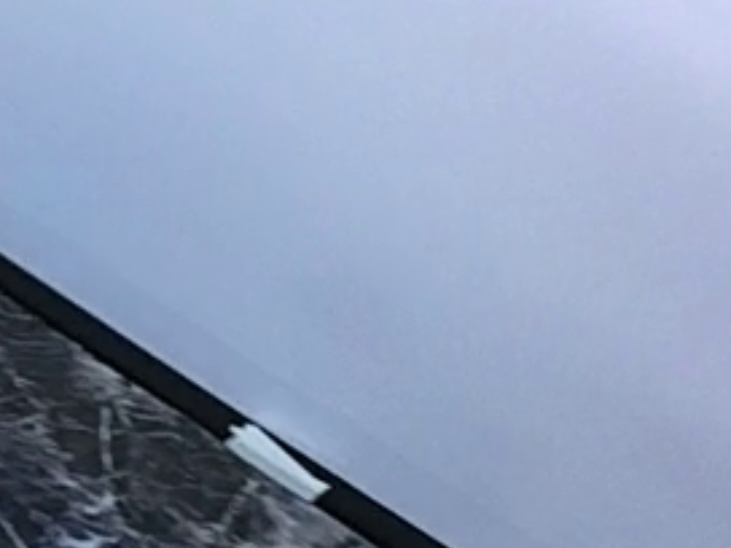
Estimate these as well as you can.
What's the camera depth reading for point x=1, y=449? Reply in plain English.
Answer: Point x=1, y=449 sits about 46.9 cm away.
is the camera less than 75 cm away from point x=533, y=460
(yes/no)
Answer: Yes
Say which is more distant from the camera: point x=90, y=79 or point x=444, y=49. Reply in plain English.
Answer: I'd go with point x=90, y=79.
